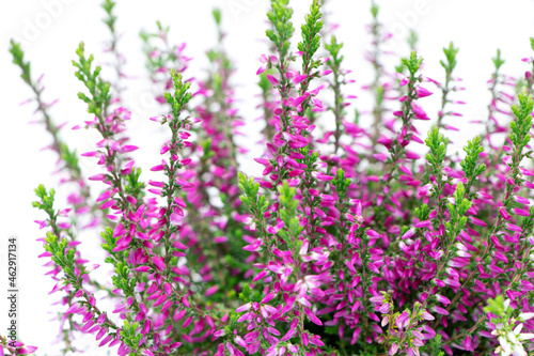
Distance of the heather sprig located at (57, 142) from the lens?
Relative to the camera, the heather sprig located at (57, 142) sits at a depth of 33.6cm.
